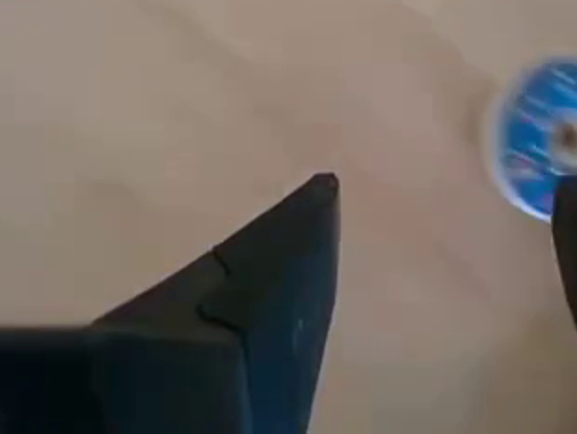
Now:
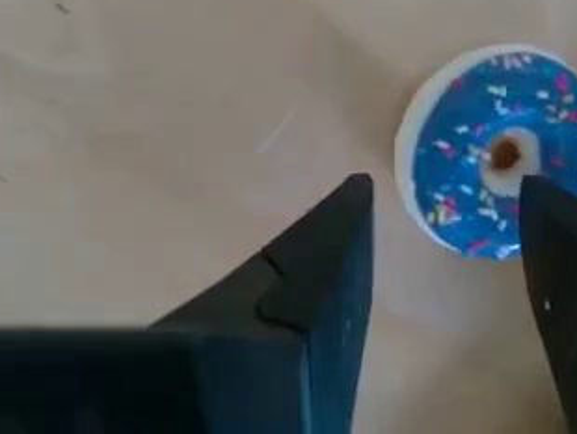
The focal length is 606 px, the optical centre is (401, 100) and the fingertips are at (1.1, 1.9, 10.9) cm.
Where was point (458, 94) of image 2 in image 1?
[533, 89]
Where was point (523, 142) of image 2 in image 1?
out of view
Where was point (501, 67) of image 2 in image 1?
[565, 71]
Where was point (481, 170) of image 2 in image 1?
[551, 145]
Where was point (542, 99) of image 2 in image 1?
out of view
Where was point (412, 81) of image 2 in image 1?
[497, 80]
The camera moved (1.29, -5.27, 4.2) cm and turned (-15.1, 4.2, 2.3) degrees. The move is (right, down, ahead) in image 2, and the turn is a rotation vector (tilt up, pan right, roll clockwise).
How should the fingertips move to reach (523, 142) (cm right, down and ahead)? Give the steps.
Match in image 1: out of view, so can't triangulate
Depth ≈ 13.4 cm
Right of the camera = (x − centre x) × depth ÷ focal length = (523 − 401) × 13.4 ÷ 606 = 2.7 cm
Down from the camera = (y − centre y) × depth ÷ focal length = (142 − 100) × 13.4 ÷ 606 = 0.9 cm
From the fingertips = (right, down, depth) − fingertips = (2.7, 0.9, 13.4) − (1.1, 1.9, 10.9) = (1.6, -1.0, 2.5) cm
Is that point where the fingertips would close? no
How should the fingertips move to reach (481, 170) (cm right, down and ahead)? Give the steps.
Match in image 1: (551, 145)
Lens distortion: small
Corrected for the turn = (551, 145) rotated by (15.1, -4.2, -2.3) degrees = (505, -21)
Parallax in y = -21 − 170 = -191 px
Pixels from centre = -21 − 100 = -121 px
Depth = (focal length × move down − pixels from centre × move ahead) ÷ parallax = (606 × (-5.27) − (-121) × 4.2) ÷ (-191) = (-3193.62 − (-508.2)) ÷ (-191) = -2685.42 ÷ (-191) = 14.1 cm
Right of the camera = (x − centre x) × depth ÷ focal length = (481 − 401) × 14.1 ÷ 606 = 1.9 cm
Down from the camera = (y − centre y) × depth ÷ focal length = (170 − 100) × 14.1 ÷ 606 = 1.6 cm
From the fingertips = (right, down, depth) − fingertips = (1.9, 1.6, 14.1) − (1.1, 1.9, 10.9) = (0.8, -0.3, 3.2) cm
Is that point where the fingertips would close? no
